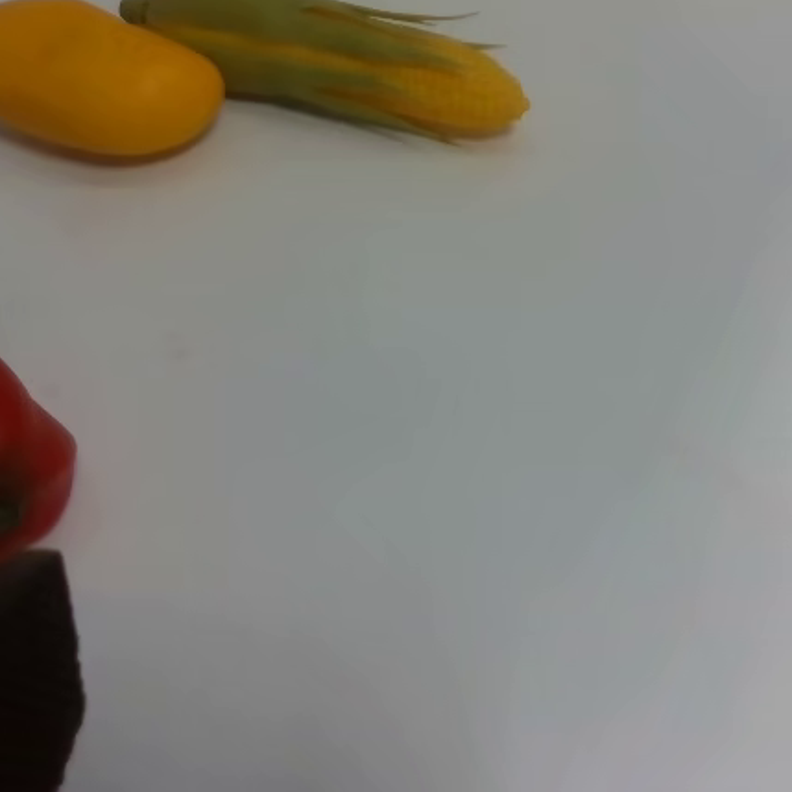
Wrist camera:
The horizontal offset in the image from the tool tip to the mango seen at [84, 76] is 0.170 m left.
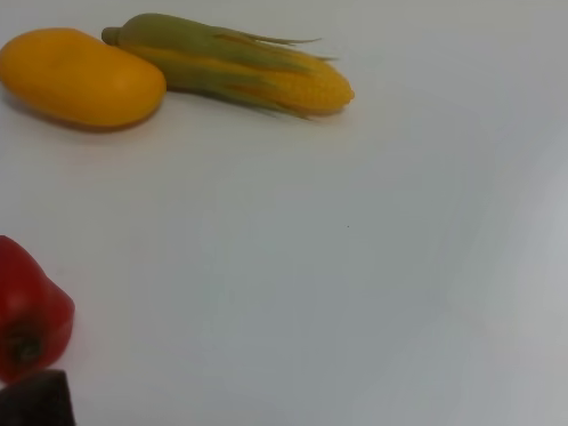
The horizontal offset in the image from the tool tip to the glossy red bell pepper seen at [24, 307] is 0.157 m left.
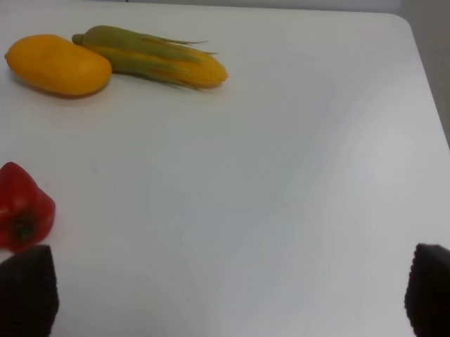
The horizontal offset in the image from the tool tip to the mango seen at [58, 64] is 0.170 m left.
